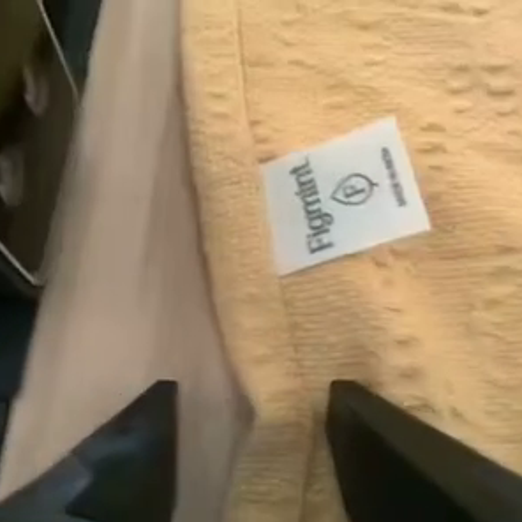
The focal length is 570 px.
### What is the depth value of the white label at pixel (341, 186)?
12.1 centimeters

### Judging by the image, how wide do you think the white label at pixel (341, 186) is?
3.1 centimeters

